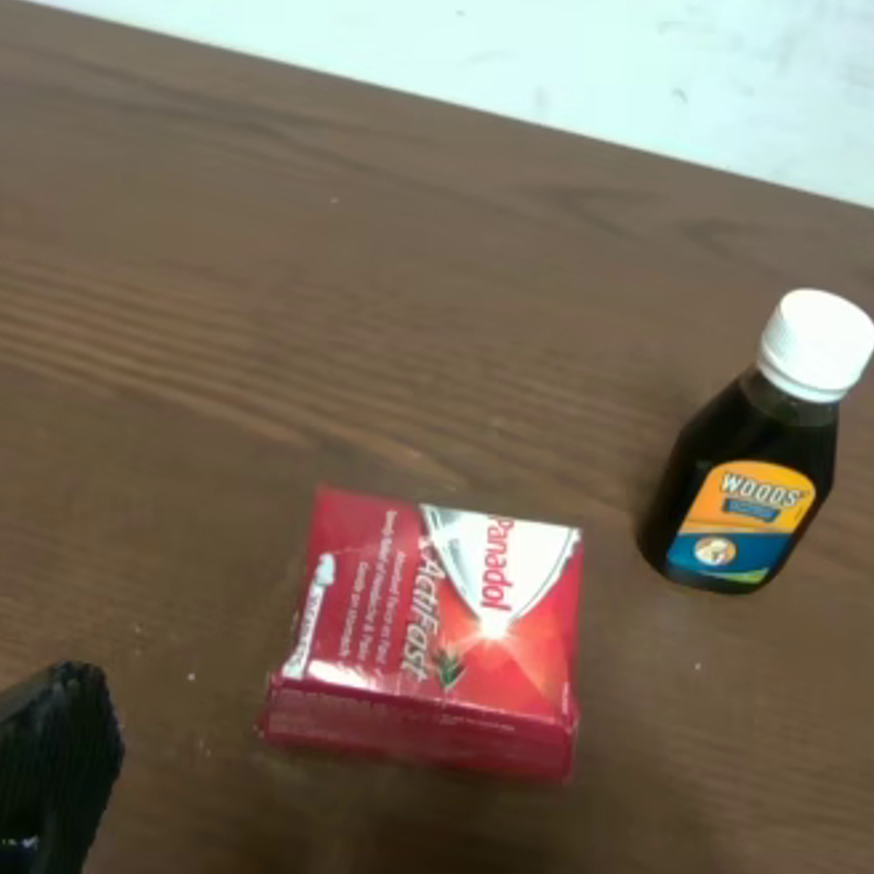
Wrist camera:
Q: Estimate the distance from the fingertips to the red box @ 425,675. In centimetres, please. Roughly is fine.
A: roughly 14 cm
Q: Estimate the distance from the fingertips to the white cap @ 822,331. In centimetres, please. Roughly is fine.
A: roughly 19 cm
